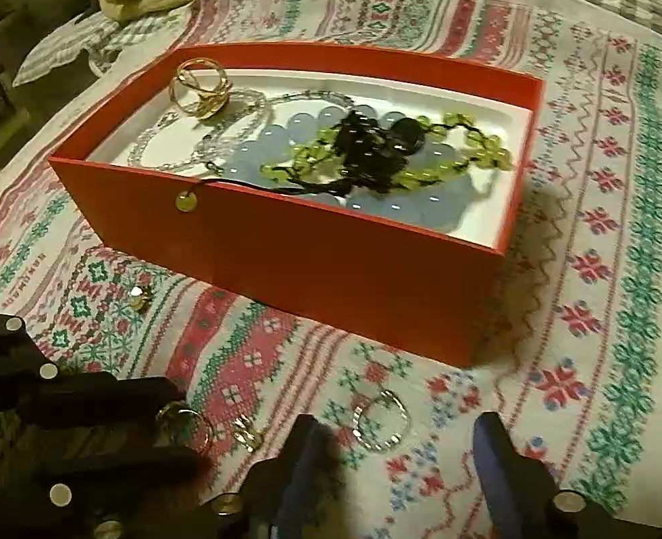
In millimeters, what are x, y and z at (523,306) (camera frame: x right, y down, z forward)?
(66, 12, 132)

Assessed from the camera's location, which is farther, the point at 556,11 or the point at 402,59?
the point at 556,11

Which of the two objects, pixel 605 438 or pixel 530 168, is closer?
pixel 605 438

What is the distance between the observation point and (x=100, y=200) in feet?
0.480

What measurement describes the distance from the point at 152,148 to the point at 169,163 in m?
0.022

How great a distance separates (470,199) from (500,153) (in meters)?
0.020

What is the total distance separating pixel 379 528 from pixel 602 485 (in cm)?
6.6

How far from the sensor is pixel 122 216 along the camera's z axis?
147 mm

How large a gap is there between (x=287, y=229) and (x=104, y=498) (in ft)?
0.309

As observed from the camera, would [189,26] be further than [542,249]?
Yes

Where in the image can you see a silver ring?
(381, 419)

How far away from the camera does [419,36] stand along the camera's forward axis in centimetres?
29.0

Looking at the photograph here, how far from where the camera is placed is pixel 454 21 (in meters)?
0.278

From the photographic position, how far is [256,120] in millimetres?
155

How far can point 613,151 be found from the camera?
0.173 metres

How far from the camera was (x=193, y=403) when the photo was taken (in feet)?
0.424

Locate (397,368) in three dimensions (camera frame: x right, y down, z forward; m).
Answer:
(0.020, 0.030, 0.124)

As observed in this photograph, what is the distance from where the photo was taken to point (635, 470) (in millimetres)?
88
